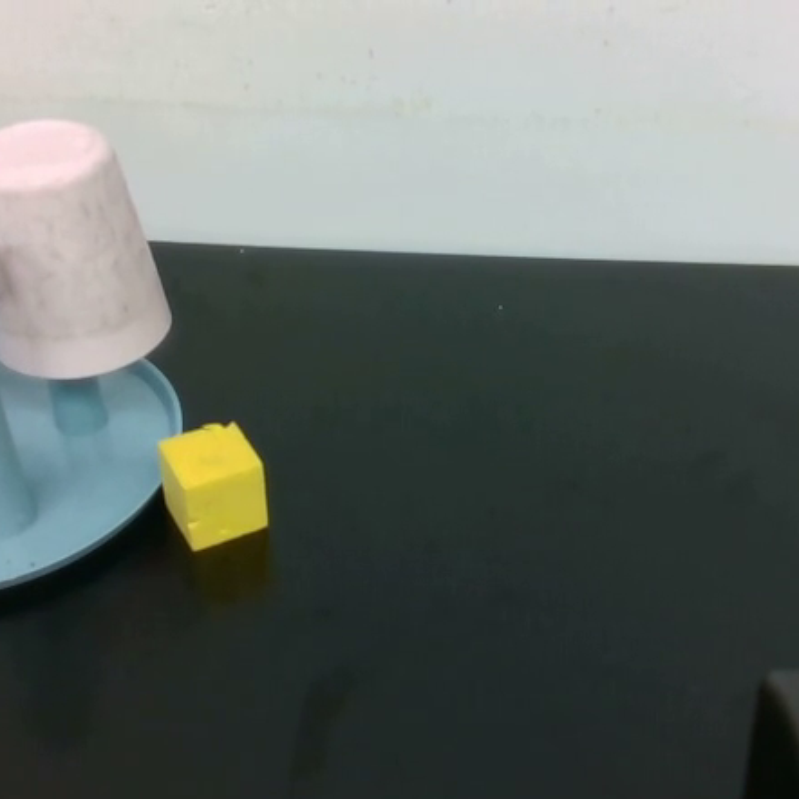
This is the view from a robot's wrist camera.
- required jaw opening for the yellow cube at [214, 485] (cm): 3.8
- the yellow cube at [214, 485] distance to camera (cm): 38.1
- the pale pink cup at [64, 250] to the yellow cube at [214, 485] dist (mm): 93
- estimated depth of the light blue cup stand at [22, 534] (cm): 38.9
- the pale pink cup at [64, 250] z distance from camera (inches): 14.4
